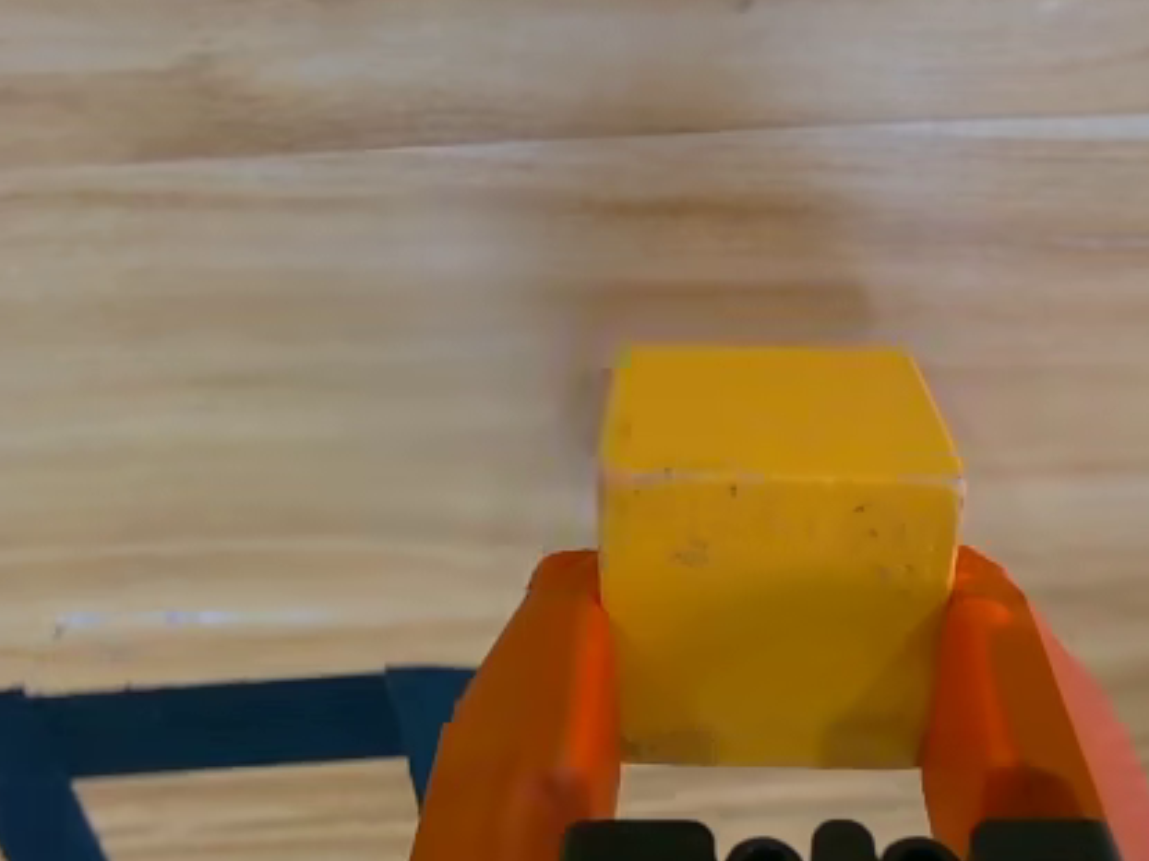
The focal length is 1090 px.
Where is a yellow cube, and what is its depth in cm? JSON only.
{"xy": [779, 530], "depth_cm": 12.3}
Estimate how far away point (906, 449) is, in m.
0.13
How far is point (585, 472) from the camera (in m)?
0.17
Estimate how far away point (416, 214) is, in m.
0.15
